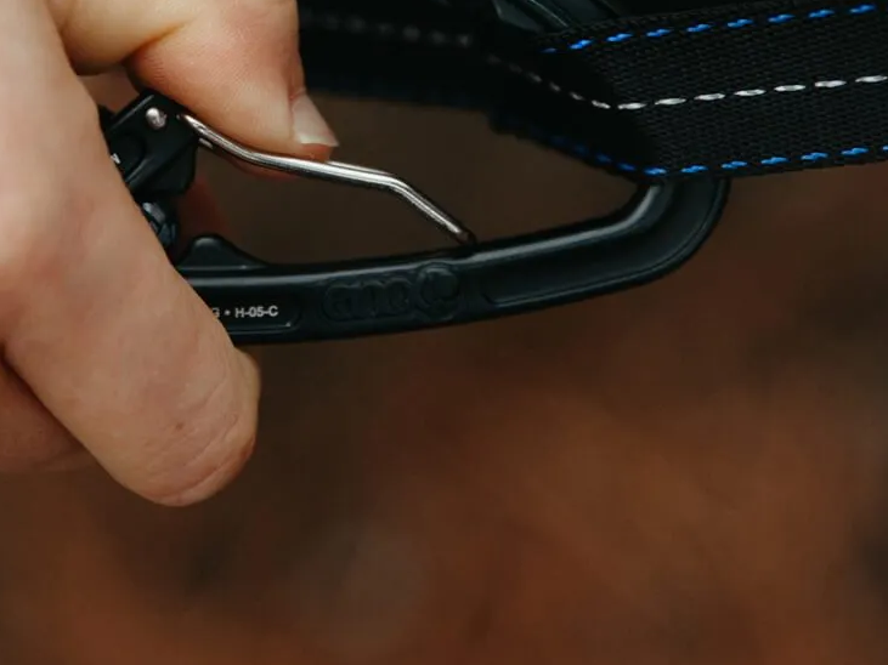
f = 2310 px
Q1. Pick the farther one: pixel column 395, row 32 or pixel column 616, row 464. Use a full sentence.
A1. Comparing how far pixel column 395, row 32 and pixel column 616, row 464 are from the camera, the farther is pixel column 616, row 464.

Q2. Pick the farther one: the black carabiner near column 441, row 273 or pixel column 864, row 421. Use a full sentence.
A2. Comparing how far the black carabiner near column 441, row 273 and pixel column 864, row 421 are from the camera, the farther is pixel column 864, row 421.

Q3. For this image, determine the depth of pixel column 428, row 47. [m] Use a full sentence.
A3. The range from the camera to pixel column 428, row 47 is 0.306 metres.

Q4. Work out how far pixel column 616, row 464 is from the black carabiner near column 441, row 273. [m] Use a full sentence.
A4. The distance separating pixel column 616, row 464 and the black carabiner near column 441, row 273 is roughly 0.220 metres.

Q5. Estimate the true distance between pixel column 864, row 421 and pixel column 428, row 47. [m] Use a full sentence.
A5. A string stretched from pixel column 864, row 421 to pixel column 428, row 47 would measure 0.216 metres.

